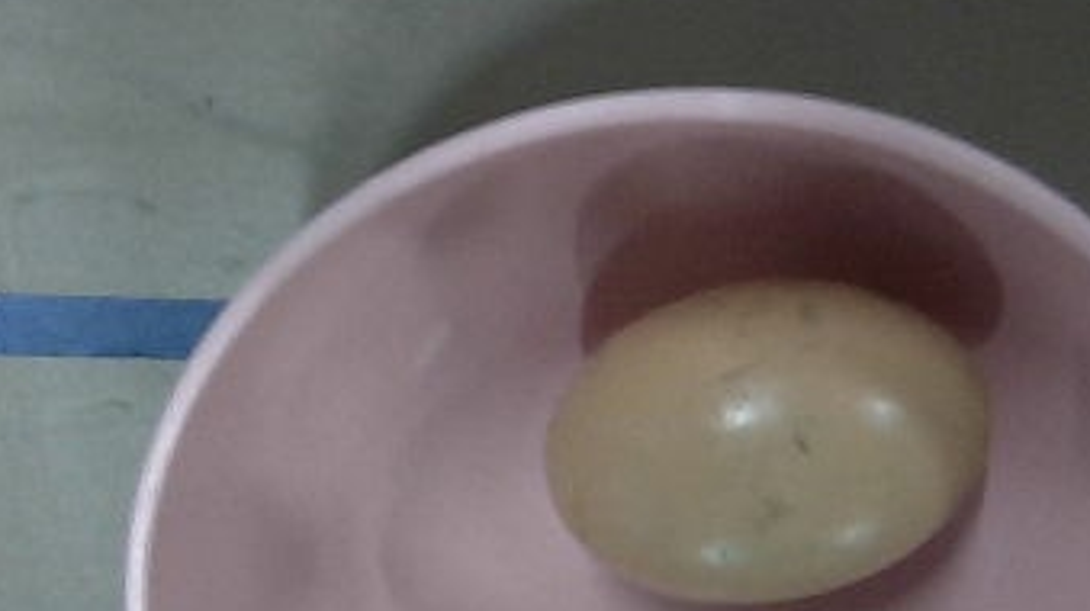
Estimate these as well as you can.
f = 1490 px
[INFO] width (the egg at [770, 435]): 5.8 cm
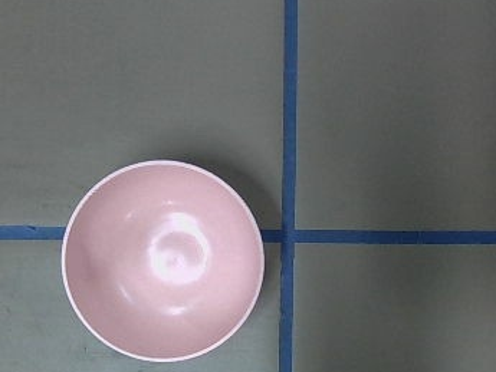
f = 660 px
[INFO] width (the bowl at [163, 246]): 13.5 cm
